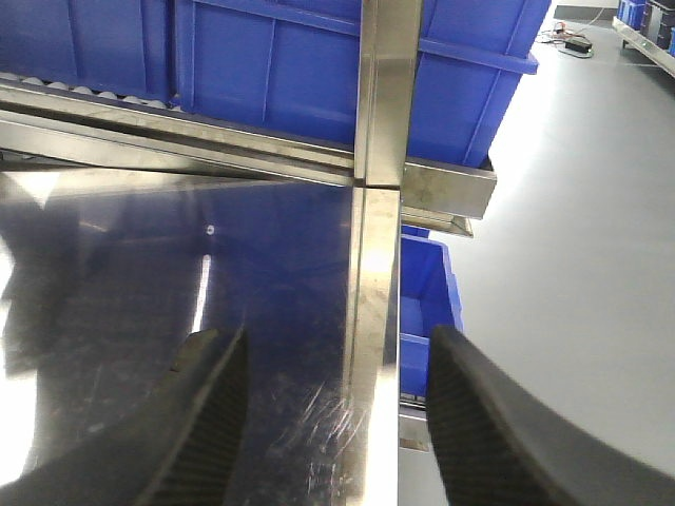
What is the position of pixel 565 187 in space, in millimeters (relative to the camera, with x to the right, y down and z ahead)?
(1037, -219, 2367)

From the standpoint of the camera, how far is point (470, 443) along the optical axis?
0.300 ft

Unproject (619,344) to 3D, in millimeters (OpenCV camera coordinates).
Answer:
(854, 329, 1582)

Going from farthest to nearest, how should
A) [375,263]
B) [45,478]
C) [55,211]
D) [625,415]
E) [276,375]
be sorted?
[625,415]
[55,211]
[375,263]
[276,375]
[45,478]

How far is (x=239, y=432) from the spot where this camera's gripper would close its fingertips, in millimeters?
26

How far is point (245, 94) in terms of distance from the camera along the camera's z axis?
724 millimetres

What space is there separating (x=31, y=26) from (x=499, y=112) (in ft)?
2.173

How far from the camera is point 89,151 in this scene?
2.256ft

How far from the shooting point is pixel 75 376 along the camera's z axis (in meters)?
0.409

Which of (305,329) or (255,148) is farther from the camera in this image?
(255,148)

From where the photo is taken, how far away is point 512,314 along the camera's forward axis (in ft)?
5.533

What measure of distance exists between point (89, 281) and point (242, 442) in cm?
24.0

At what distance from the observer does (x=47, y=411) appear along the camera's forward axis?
38.3cm

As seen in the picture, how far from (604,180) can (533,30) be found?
6.725 ft

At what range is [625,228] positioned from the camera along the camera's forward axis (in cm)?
210.4

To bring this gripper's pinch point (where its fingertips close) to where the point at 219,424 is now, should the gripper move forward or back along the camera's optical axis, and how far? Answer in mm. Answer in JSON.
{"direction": "back", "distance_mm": 26}

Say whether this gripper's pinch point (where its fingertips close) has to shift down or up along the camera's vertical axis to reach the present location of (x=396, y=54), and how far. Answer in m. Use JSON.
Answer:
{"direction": "up", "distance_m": 0.232}

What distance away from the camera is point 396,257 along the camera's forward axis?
549 mm

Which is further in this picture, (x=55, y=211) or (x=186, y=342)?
(x=55, y=211)

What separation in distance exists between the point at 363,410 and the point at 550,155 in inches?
99.41

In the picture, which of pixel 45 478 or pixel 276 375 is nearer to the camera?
pixel 45 478

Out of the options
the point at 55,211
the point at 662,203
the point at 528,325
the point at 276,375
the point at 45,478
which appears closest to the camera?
the point at 45,478

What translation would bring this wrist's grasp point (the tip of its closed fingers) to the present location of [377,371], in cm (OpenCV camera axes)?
(3.3, 8.1, 30.3)

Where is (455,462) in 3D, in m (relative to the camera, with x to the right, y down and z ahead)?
(0.023, 0.044, 0.100)

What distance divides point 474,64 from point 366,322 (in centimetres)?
39.1

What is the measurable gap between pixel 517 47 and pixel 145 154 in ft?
1.624

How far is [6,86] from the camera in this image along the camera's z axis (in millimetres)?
702
